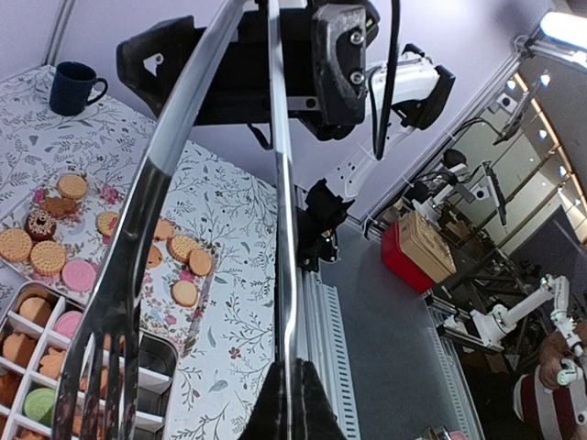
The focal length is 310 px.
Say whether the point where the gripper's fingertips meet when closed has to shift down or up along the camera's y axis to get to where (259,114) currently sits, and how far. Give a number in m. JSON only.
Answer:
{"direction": "up", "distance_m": 0.110}

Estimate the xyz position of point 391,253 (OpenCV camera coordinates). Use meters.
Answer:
(0.280, 0.105, 0.837)

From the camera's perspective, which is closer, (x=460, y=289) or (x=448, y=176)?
(x=448, y=176)

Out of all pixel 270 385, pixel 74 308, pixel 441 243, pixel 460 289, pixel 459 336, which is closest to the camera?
pixel 270 385

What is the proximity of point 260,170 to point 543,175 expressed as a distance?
4.996 metres

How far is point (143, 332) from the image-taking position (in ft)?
0.942

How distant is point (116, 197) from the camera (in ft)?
1.456

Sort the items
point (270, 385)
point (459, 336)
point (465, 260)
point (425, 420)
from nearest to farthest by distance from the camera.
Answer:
point (270, 385) < point (425, 420) < point (459, 336) < point (465, 260)

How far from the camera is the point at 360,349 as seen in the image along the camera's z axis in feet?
1.768

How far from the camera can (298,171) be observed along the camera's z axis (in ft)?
2.751

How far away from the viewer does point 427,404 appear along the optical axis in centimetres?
52.2

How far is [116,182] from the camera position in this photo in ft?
1.551

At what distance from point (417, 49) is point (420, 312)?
66.5 cm

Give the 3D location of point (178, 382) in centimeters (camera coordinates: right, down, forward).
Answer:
(-13.1, 19.4, 31.3)

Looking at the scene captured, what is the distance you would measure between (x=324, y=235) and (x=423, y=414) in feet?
1.523

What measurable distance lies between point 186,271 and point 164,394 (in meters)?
0.199

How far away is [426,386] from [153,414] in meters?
0.556

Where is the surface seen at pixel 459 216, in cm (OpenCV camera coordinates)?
(293.4, 1.7, 492.4)

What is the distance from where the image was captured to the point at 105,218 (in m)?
0.399

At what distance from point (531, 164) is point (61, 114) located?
17.681 feet

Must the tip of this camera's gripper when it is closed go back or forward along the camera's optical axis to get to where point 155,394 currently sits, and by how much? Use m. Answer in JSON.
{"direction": "forward", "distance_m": 0.188}

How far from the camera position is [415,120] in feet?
1.555

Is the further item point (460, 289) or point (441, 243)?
point (460, 289)

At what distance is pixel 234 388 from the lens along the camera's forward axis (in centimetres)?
35.0

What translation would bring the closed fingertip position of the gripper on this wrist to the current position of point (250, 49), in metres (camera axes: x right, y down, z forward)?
(-0.024, -0.149, 0.071)

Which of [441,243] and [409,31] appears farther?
[441,243]

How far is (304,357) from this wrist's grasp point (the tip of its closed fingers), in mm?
399
